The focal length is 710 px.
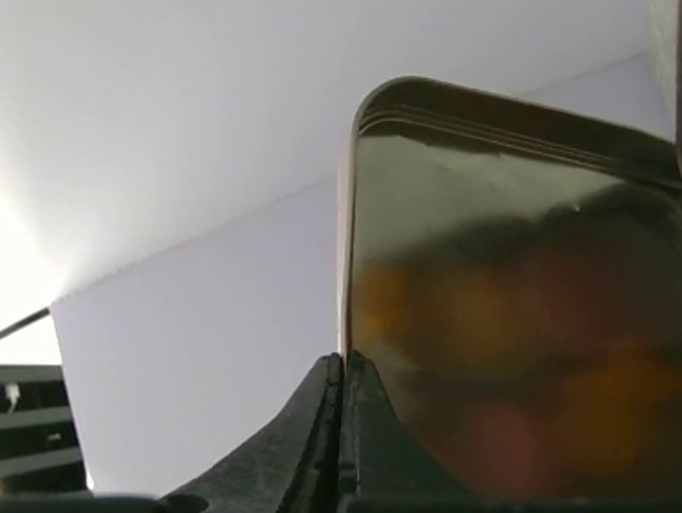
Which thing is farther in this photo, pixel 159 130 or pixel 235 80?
pixel 159 130

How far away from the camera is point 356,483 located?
0.083 metres

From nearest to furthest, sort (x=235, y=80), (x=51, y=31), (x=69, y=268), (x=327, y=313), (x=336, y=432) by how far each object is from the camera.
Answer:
(x=336, y=432)
(x=51, y=31)
(x=235, y=80)
(x=327, y=313)
(x=69, y=268)

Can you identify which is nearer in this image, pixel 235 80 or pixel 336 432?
pixel 336 432

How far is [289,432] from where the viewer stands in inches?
3.94

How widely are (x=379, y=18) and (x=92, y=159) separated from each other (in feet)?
0.958

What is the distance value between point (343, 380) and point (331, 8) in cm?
43.9

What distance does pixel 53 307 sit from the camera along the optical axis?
1.071m

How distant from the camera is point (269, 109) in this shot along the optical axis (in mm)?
651

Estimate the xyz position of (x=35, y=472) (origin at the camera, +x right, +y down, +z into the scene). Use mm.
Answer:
(-1093, 772, 2540)

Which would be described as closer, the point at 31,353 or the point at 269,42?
the point at 269,42

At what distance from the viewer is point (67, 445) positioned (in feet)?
8.981

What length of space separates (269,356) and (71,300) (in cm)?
35.2

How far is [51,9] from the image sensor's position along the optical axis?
1.452 feet

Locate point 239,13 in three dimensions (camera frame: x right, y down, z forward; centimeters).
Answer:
(-6.9, -16.6, 49.5)

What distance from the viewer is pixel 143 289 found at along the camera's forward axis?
1.001 m

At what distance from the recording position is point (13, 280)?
36.50 inches

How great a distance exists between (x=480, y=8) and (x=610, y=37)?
0.620 ft

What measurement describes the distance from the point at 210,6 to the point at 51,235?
428mm

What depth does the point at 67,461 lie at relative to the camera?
2706 millimetres

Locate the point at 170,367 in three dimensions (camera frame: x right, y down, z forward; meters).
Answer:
(-0.232, 0.152, 0.972)

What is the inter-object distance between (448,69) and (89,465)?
754 millimetres

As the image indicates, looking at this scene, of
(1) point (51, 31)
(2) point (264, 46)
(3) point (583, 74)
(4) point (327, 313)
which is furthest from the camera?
(4) point (327, 313)
